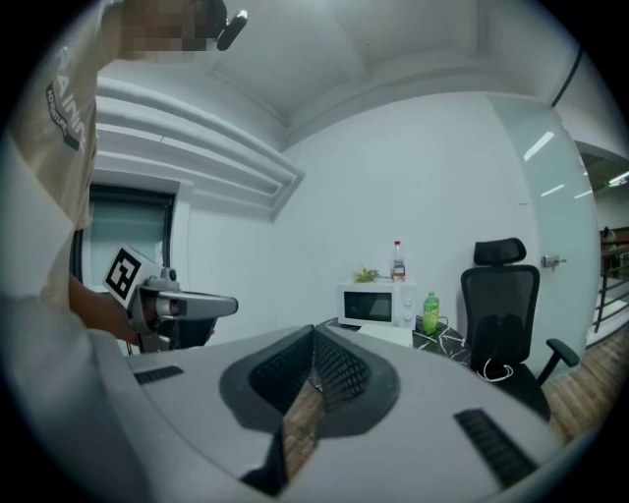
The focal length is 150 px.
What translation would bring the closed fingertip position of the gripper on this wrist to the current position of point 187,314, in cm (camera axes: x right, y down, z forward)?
(-15.2, 2.6, 3.3)

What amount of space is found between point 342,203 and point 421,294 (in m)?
0.943

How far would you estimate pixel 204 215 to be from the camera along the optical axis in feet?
3.685

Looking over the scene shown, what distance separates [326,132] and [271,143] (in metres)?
0.795

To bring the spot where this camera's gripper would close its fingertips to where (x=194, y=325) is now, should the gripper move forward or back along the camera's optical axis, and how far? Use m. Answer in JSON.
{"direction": "forward", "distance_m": 0.054}

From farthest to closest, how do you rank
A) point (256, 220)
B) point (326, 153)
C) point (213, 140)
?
point (256, 220)
point (326, 153)
point (213, 140)

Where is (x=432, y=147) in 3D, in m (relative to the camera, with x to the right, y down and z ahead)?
(0.886, -0.788, 0.816)

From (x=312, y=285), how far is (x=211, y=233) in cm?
104.9

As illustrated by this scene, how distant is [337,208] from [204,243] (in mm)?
1204

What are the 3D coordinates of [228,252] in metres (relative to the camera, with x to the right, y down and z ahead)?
(-0.834, 0.017, 1.282)

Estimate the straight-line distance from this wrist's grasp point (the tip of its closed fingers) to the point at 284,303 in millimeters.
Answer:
1613

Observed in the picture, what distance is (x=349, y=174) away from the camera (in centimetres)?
120.4

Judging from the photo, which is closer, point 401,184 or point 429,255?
point 429,255

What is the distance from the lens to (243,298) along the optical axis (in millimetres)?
1340

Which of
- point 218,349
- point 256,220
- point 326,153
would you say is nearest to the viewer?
point 218,349

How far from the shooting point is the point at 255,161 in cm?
120.4

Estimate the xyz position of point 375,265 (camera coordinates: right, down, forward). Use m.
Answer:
(0.451, 0.111, 1.077)

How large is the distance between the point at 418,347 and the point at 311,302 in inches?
40.24

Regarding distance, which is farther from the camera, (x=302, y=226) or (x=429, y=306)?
(x=302, y=226)

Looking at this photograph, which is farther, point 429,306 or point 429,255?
point 429,255

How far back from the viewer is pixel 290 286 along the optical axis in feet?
5.069

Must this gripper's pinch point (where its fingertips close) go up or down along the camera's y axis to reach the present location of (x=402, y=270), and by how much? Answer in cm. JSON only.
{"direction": "down", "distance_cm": 5.2}

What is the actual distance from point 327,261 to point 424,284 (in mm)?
785

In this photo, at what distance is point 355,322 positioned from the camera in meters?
0.792

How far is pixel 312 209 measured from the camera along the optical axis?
1420mm

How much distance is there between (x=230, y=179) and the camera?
131.7 cm

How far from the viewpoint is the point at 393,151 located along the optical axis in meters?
0.987
